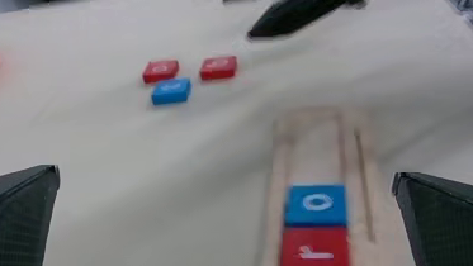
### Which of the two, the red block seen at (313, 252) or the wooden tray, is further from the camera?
the wooden tray

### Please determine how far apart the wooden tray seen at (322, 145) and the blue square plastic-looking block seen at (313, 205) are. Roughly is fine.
approximately 6cm

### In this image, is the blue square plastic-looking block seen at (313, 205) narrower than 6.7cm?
yes

